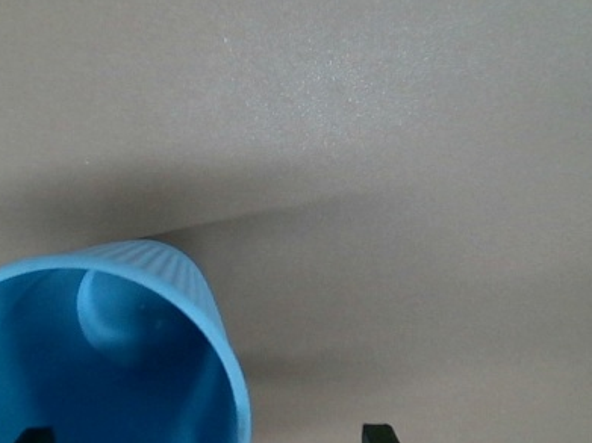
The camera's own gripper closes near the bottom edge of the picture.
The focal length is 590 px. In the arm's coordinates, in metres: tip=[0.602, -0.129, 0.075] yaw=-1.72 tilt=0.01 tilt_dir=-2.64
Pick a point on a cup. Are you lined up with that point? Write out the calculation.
Cup: at (64, 392)
Going straight down, the gripper lands at: (209, 442)
Offset right in the image ≈ -0.055 m
Offset up in the image ≈ -0.005 m (measured parallel to the ground, though from here the point appears above the landing spot)
Image right, in the arm's axes = (cos(yaw), sin(yaw)) = (cos(-1.72), sin(-1.72)) = (-0.149, -0.989)
Image up, in the arm's axes = (-sin(yaw), cos(yaw)) = (0.989, -0.149)
Move = offset right × image right + offset up × image up = -0.055 × (-0.149, -0.989) + (-0.005) × (0.989, -0.149) = (0.003, 0.055) m
Target = tip + move = (0.602, -0.129) + (0.003, 0.055) = (0.605, -0.074) m
Distance to move = √(0.003² + 0.055²) = 0.055 m
Lined up (within 0.02 m)? 0.055 ≥ 0.02, so no
